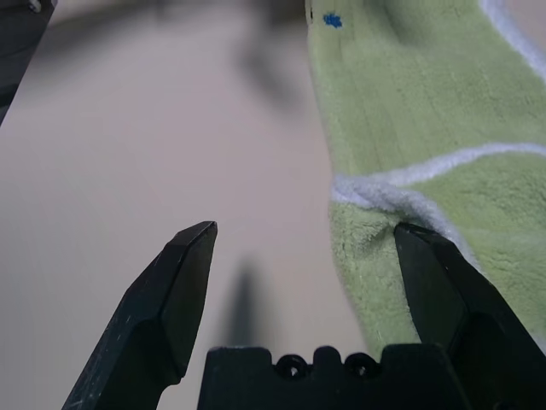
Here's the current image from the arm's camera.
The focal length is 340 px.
Q: Camera-to-spot at (435, 20) range, in inches? Reply in plain English.
A: Along the camera's viewing axis, the spot at (435, 20) is 8.0 in out.
Q: Depth of the spot at (374, 149) minus depth of the spot at (476, 285), in inches? Reply in plain English.
A: How much farther the spot at (374, 149) is than the spot at (476, 285) from the camera: 3.2 in.
Q: From the camera, how far is the spot at (130, 271), in inches? Reply in plain English.
A: The z-distance from the camera to the spot at (130, 271) is 6.1 in.
Q: whats closer to the camera the spot at (459, 124) or the spot at (425, 386)
Reply in plain English.
A: Weighing the spot at (459, 124) against the spot at (425, 386) for camera distance, the nearer is the spot at (425, 386).
Q: Give me the depth of the spot at (165, 79). Give it in inches. Reply in plain English.
A: The spot at (165, 79) is at a depth of 8.6 in.
